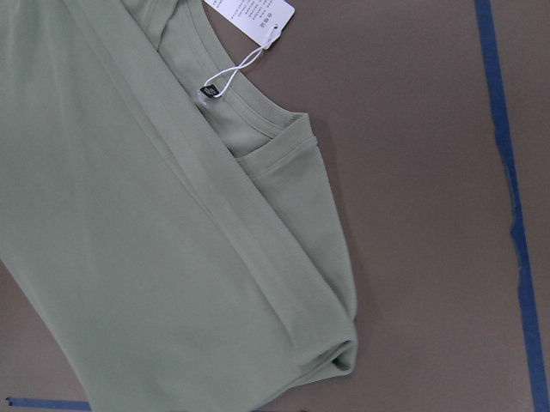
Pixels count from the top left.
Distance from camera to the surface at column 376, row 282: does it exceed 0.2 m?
Yes.
